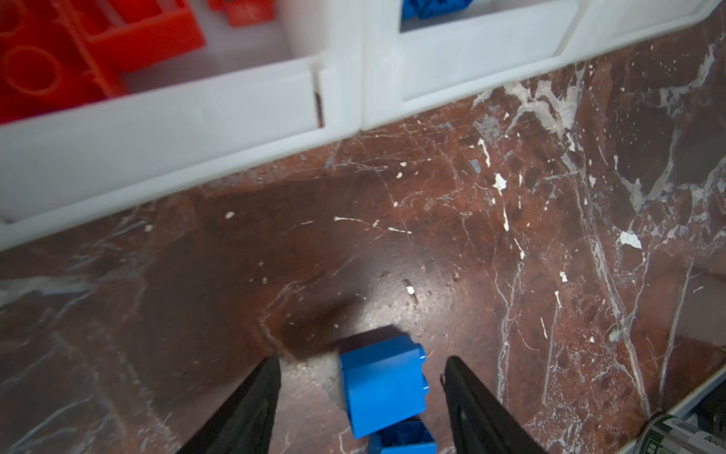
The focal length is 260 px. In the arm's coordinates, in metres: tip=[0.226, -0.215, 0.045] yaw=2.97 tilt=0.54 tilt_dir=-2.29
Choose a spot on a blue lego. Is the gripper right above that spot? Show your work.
Blue lego: at (384, 380)
Where the gripper would land: (337, 332)
Error right in the image ≈ 0.019 m
Error up in the image ≈ -0.018 m
Image right, in the arm's axes = (cos(yaw), sin(yaw)) = (cos(2.97), sin(2.97)) = (-0.985, 0.171)
Image up, in the arm's axes = (-sin(yaw), cos(yaw)) = (-0.171, -0.985)
Move = error right × image right + error up × image up = 0.019 × (-0.985, 0.171) + (-0.018) × (-0.171, -0.985) = (-0.016, 0.021) m
Target = tip + move = (0.226, -0.215) + (-0.016, 0.021) = (0.210, -0.194) m
Length of the move = √((-0.016)² + 0.021²) = 0.026 m
Lined up (within 0.02 m)? 0.026 ≥ 0.02, so no
